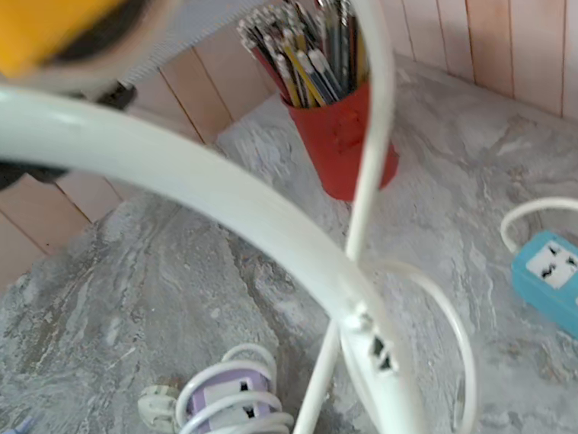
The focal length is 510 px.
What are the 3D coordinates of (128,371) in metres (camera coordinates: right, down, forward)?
(-0.141, 0.137, 0.538)

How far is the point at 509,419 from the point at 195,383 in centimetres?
22.8

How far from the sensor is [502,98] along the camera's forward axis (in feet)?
1.894

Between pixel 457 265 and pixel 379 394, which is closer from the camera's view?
pixel 379 394

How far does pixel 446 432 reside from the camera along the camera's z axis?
35.8 cm

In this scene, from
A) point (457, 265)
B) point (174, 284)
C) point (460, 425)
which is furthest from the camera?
point (174, 284)

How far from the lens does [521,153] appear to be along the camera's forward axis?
0.505m

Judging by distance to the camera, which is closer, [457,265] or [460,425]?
[460,425]

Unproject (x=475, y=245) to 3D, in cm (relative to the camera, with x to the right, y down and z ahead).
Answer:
(17.5, 2.5, 45.5)

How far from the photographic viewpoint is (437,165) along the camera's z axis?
1.794ft

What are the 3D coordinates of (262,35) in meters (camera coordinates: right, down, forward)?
(-0.017, -0.147, 0.476)

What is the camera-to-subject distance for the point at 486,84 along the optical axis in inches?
25.02

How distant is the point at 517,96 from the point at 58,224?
61.8 cm

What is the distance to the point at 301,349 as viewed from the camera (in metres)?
0.465

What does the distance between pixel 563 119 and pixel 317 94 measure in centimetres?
29.4

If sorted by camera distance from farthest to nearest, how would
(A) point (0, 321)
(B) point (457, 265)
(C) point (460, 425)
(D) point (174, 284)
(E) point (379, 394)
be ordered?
(A) point (0, 321), (D) point (174, 284), (B) point (457, 265), (C) point (460, 425), (E) point (379, 394)

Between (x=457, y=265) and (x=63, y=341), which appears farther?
(x=63, y=341)

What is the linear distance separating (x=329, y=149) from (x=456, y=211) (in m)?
0.142

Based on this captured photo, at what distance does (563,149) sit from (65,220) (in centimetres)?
64.2

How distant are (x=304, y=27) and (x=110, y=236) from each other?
372mm

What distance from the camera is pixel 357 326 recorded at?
0.072 meters

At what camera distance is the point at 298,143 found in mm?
676

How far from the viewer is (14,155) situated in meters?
0.069
